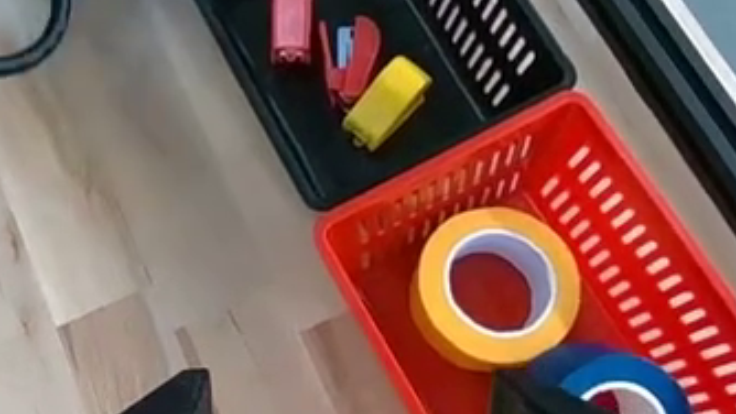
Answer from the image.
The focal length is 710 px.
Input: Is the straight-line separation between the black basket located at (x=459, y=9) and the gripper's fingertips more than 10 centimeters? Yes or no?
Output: Yes
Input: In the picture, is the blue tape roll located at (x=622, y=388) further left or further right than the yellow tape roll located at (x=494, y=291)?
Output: Right
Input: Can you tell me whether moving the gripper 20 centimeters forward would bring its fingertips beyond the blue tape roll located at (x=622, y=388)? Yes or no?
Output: Yes
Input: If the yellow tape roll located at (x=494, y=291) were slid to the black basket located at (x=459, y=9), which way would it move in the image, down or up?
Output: Up
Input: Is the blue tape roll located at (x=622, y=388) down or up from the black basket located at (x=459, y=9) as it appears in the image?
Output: Down
